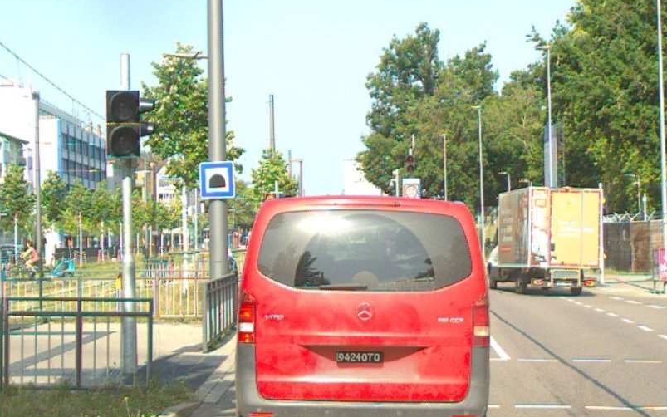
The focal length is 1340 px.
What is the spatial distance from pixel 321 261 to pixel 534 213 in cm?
2983

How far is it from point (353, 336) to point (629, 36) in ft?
218

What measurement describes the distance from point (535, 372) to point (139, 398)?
19.0ft

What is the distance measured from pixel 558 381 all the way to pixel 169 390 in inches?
183

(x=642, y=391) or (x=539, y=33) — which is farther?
(x=539, y=33)

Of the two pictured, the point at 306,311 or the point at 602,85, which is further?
the point at 602,85

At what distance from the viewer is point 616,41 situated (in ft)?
234

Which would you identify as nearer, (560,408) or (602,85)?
(560,408)

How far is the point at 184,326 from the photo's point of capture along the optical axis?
24155 mm

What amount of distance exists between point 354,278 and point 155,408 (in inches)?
128

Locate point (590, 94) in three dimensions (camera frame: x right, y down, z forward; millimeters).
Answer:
(13727, -5787, 71308)

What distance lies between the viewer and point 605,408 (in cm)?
1283

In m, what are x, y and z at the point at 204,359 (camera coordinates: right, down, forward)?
(-1.66, 1.86, 17.29)

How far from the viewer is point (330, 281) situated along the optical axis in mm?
9080

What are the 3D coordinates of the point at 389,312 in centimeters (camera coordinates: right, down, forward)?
(38, 67, 903)

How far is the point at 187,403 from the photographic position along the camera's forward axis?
12504 mm

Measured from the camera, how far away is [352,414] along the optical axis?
892 centimetres

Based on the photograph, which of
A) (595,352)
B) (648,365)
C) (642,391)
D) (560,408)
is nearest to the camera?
(560,408)

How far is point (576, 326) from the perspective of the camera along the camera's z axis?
23909 millimetres

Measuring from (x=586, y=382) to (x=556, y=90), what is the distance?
61225 mm

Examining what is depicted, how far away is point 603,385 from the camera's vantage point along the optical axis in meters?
14.8

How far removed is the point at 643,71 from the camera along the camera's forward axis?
7035 centimetres

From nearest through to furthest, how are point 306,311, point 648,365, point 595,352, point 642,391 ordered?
point 306,311 < point 642,391 < point 648,365 < point 595,352
